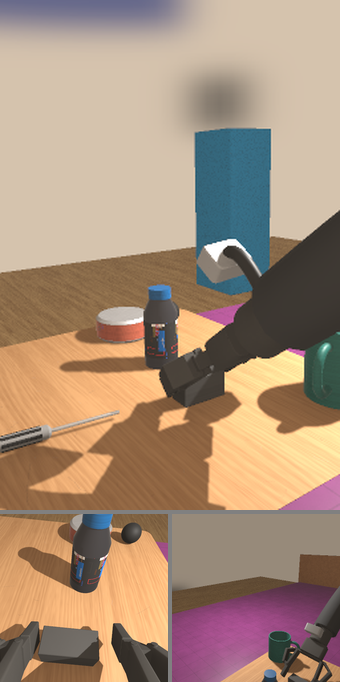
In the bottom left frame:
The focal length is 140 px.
Operator: How far am I from the ball, measured at the fingertips?
Robot: approximately 24 centimeters
Operator: how far from the bottle are the gripper tips right now
Robot: approximately 9 centimeters
